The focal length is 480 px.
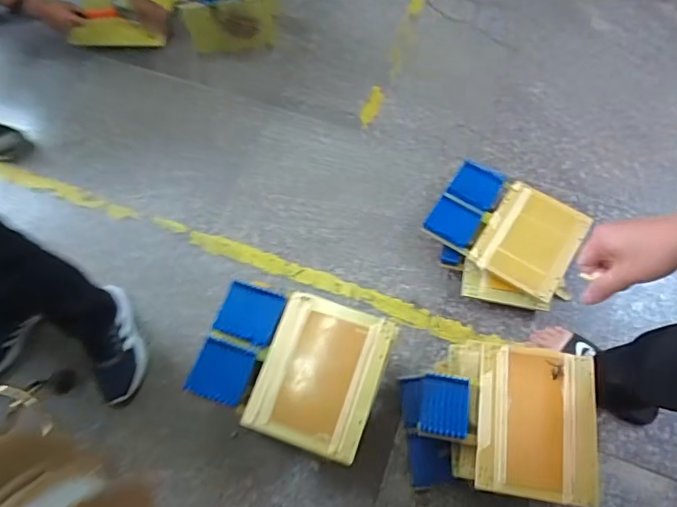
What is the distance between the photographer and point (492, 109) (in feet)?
4.475

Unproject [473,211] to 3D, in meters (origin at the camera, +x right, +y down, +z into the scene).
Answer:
(0.321, -0.100, 1.152)

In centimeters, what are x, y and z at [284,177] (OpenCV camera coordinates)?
(-14.8, -20.9, 132.1)

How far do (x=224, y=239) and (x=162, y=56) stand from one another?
26.75 inches

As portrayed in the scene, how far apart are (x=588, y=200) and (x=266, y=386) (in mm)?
950

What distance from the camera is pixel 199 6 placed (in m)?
1.300

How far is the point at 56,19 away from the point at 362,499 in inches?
57.88

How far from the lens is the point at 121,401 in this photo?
3.516ft

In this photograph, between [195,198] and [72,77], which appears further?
[72,77]

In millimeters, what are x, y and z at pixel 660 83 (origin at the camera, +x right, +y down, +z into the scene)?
(918, -486, 1380)

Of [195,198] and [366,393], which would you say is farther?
[195,198]

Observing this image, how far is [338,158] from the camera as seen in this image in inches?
52.53

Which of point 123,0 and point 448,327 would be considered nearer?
point 448,327

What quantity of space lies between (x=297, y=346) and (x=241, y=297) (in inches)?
5.39

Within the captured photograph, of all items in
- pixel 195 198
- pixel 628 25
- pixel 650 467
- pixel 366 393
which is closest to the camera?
pixel 366 393

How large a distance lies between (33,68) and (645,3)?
1.908m

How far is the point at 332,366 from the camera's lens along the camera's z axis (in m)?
0.848

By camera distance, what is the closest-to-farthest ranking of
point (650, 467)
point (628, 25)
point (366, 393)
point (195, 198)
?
point (366, 393) < point (650, 467) < point (195, 198) < point (628, 25)

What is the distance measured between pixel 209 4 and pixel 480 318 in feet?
3.548

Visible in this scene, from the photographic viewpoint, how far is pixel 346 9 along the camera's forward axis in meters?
1.502

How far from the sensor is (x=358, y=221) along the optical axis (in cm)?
125.9

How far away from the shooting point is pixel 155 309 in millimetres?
1177

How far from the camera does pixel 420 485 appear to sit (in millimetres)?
956
